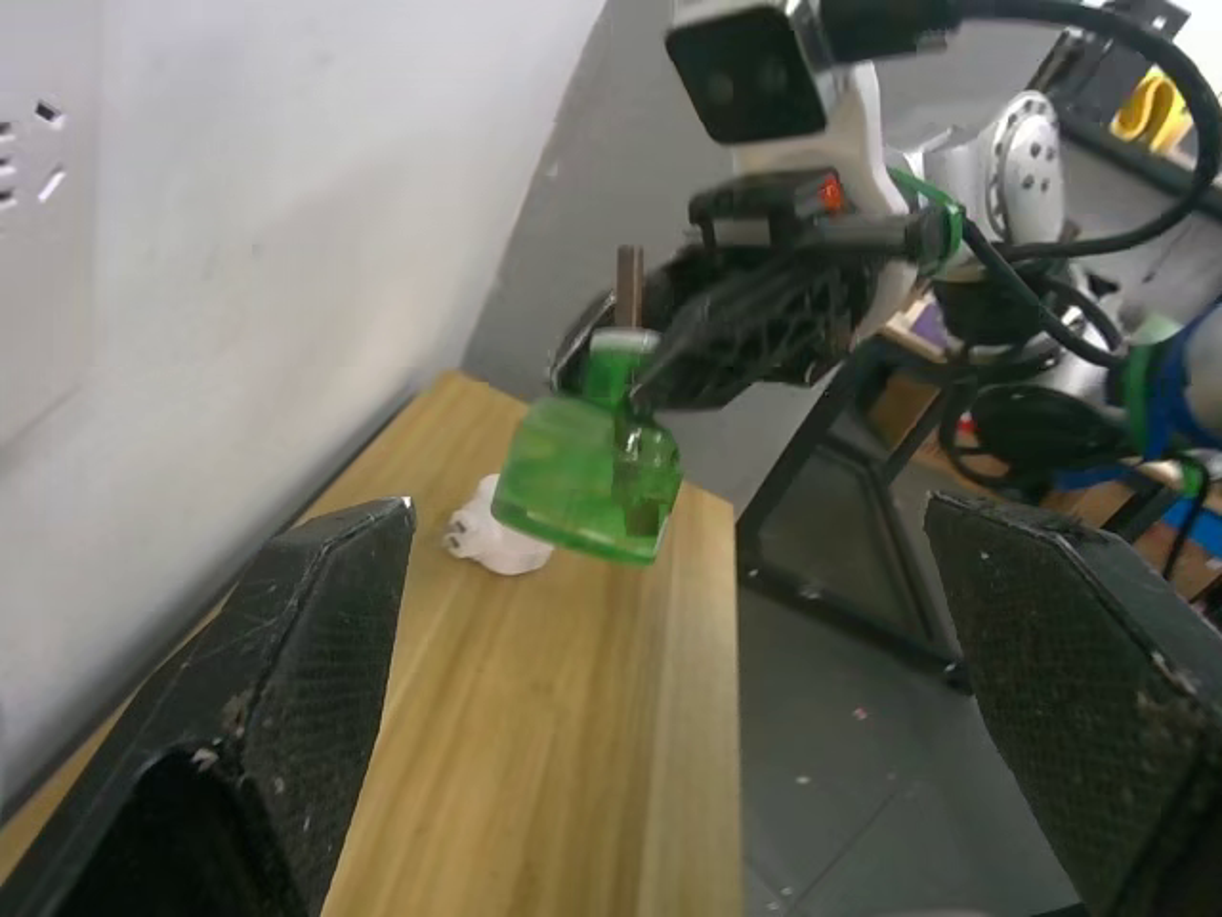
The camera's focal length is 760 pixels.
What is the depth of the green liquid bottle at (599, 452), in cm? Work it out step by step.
Actual size ≈ 6.4 cm
Endpoints: (568, 546), (641, 329)
Apparent size = √((641 − 568)² + (546 − 329)²) = 229 px
Distance from the camera = focal length × actual size / apparent size = 760 × 6.4 / 229 = 21.2 cm
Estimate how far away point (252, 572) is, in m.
0.074
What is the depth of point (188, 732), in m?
0.057
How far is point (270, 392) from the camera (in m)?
0.376
